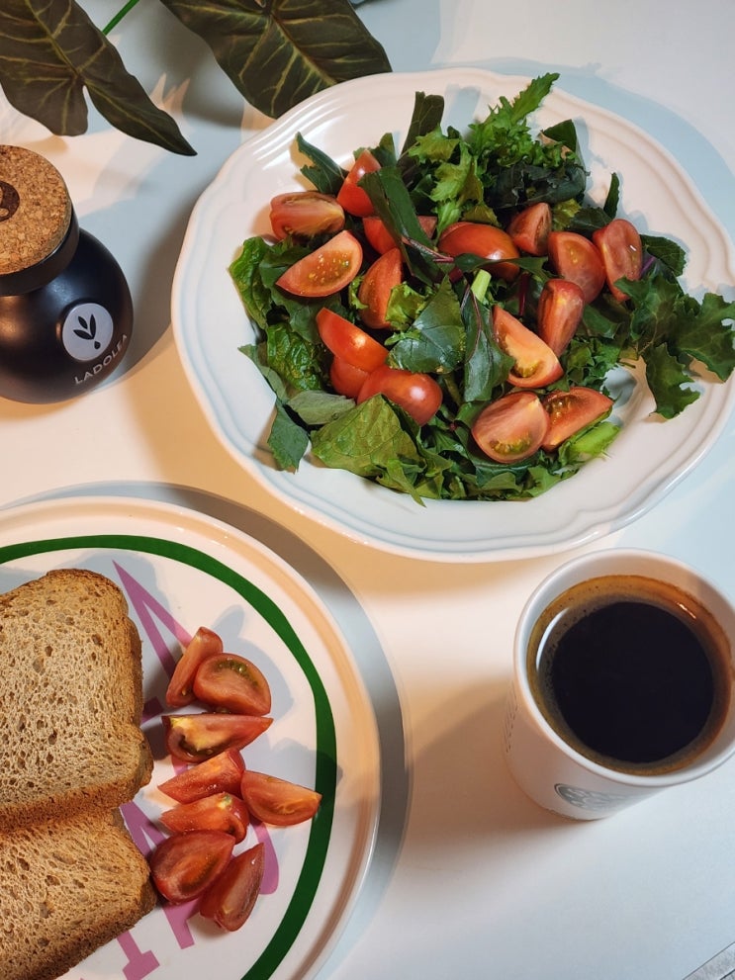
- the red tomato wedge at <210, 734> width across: 0.7 inches
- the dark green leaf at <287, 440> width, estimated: 0.6 inches
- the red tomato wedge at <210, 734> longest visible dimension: 1.6 inches
